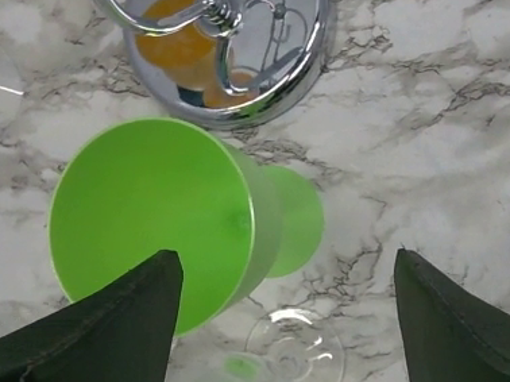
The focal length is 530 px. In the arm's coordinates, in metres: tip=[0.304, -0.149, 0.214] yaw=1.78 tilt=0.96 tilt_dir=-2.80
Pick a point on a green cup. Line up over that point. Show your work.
Green cup: at (155, 184)
Going straight down, the gripper lands at: (357, 244)
Gap right in the picture ~ -0.068 m
Gap up in the picture ~ 0.027 m
Picture right, in the arm's axes = (cos(yaw), sin(yaw)) = (cos(1.78), sin(1.78)) = (-0.208, 0.978)
Picture up, in the arm's axes = (-sin(yaw), cos(yaw)) = (-0.978, -0.208)
Move = gap right * picture right + gap up * picture up = -0.068 * (-0.208, 0.978) + 0.027 * (-0.978, -0.208) = (-0.012, -0.072) m
New position = tip + move = (0.304, -0.149) + (-0.012, -0.072) = (0.292, -0.221) m
Distance to move = sqrt((-0.012)**2 + (-0.072)**2) = 0.073 m
Lined up before moving (within 0.02 m)? 0.073 >= 0.02, so no
